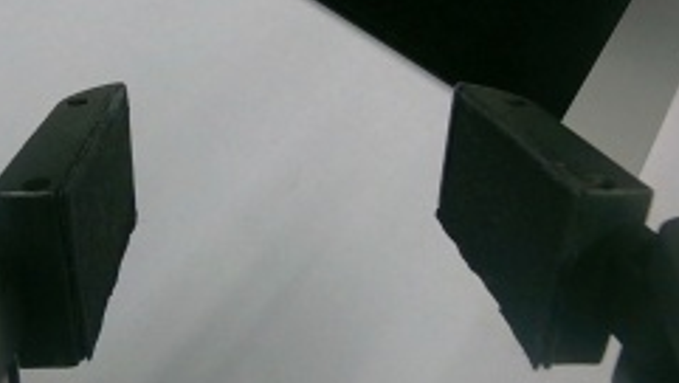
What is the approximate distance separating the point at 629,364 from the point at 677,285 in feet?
0.043

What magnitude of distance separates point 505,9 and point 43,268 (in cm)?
20.8

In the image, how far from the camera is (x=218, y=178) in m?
0.179

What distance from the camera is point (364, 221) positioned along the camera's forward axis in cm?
18.5

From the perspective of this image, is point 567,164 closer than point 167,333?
Yes

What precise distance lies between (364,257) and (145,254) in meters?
0.062

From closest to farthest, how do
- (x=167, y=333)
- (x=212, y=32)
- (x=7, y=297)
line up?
(x=7, y=297), (x=167, y=333), (x=212, y=32)

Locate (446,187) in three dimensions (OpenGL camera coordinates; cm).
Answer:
(1.8, 0.1, -11.2)

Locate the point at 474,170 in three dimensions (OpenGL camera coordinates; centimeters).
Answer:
(2.1, 0.4, -10.2)

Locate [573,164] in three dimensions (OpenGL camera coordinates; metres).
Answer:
(0.031, 0.004, -0.086)

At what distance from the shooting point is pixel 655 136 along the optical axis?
0.752 ft

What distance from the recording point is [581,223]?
0.267 feet

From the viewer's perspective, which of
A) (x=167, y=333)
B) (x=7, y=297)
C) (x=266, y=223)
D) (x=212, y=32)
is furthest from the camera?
(x=212, y=32)

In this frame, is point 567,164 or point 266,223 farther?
point 266,223

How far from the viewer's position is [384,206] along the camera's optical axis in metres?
0.189

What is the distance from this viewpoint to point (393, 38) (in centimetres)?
21.9

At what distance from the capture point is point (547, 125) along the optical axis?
9.6 cm

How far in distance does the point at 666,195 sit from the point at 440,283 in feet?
0.295

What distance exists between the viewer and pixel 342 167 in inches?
7.54

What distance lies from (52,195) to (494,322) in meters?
0.139

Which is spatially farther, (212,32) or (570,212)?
(212,32)

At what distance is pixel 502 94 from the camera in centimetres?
10.5

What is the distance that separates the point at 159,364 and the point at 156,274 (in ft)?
0.078
